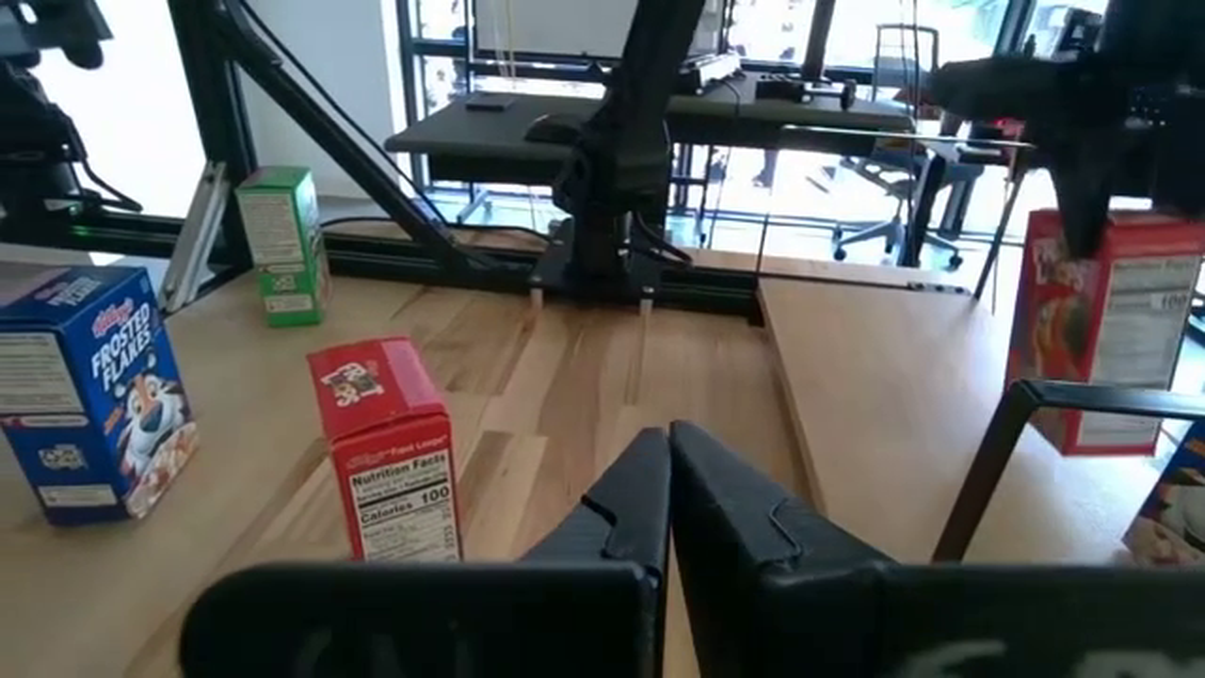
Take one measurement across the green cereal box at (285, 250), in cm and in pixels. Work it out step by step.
Physical span ≈ 13.0 cm
Endpoints: (271, 168), (298, 324)
Span in the image = √((298 - 271)² + (324 - 168)²) = 158 px
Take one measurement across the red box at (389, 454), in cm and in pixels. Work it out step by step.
Physical span ≈ 4.1 cm
Endpoints: (335, 466), (451, 441)
Span in the image = √((451 - 335)² + (466 - 441)²) = 119 px
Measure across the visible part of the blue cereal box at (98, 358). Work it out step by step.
Physical span ≈ 13.1 cm
Endpoints: (98, 268), (98, 520)
Span in the image = 520 - 268 = 252 px
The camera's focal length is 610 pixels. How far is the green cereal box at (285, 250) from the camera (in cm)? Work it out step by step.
Distance = focal length × physical span / span in the image = 610 × 13.0 / 158 = 50.2 cm
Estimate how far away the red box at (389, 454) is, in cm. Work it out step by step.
Distance = focal length × physical span / span in the image = 610 × 4.1 / 119 = 21.0 cm
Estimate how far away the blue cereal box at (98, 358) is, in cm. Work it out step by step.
Distance = focal length × physical span / span in the image = 610 × 13.1 / 252 = 31.7 cm
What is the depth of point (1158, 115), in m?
0.264
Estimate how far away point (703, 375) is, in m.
0.494
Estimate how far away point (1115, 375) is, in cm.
28.6
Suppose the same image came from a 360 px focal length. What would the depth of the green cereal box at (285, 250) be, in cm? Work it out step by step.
Distance = focal length × physical span / span in the image = 360 × 13.0 / 158 = 29.6 cm
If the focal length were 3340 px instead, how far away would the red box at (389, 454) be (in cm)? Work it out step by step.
Distance = focal length × physical span / span in the image = 3340 × 4.1 / 119 = 115.1 cm
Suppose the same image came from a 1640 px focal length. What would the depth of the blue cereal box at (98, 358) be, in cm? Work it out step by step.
Distance = focal length × physical span / span in the image = 1640 × 13.1 / 252 = 85.3 cm
